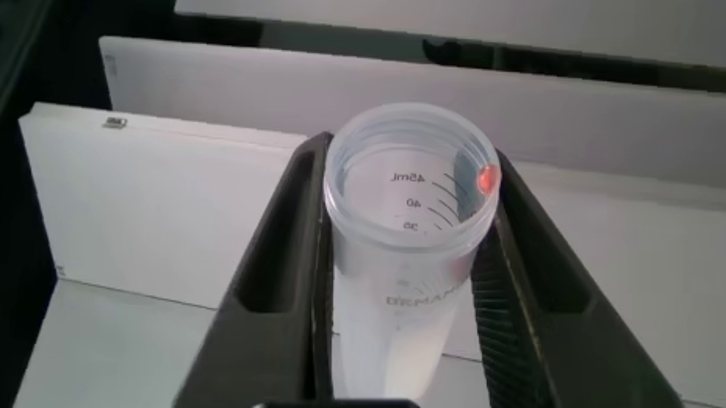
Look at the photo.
farther one between the point at (x=634, y=260) and the point at (x=620, y=127): the point at (x=620, y=127)
distance from the point at (x=3, y=357) to the point at (x=634, y=260): 2.50m
Euclidean distance the point at (x=620, y=127) to the point at (x=74, y=74): 2.37m
